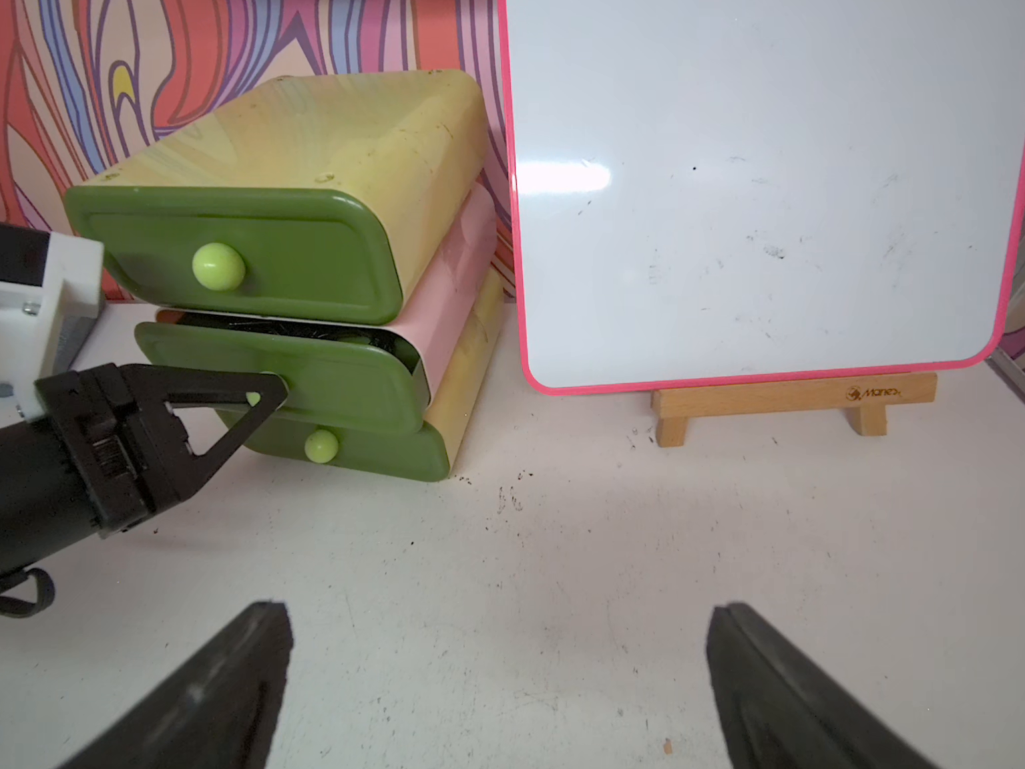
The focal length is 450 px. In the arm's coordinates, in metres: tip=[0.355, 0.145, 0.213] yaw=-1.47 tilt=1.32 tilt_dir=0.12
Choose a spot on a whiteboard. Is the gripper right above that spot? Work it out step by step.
Whiteboard: pixel (775, 139)
Where the gripper would land: below the picture
Error right in the picture ~ 0.182 m
Error up in the picture ~ 0.291 m
Picture right, in the arm's axes = (cos(yaw), sin(yaw)) = (cos(-1.47), sin(-1.47)) = (0.101, -0.995)
Picture up, in the arm's axes = (-sin(yaw), cos(yaw)) = (0.995, 0.101)
Move = error right * picture right + error up * picture up = 0.182 * (0.101, -0.995) + 0.291 * (0.995, 0.101) = (0.308, -0.152) m
Target = tip + move = (0.355, 0.145) + (0.308, -0.152) = (0.663, -0.007) m
Distance to move = sqrt(0.308**2 + (-0.152)**2) = 0.343 m
Lined up (within 0.02 m)? 0.343 >= 0.02, so no
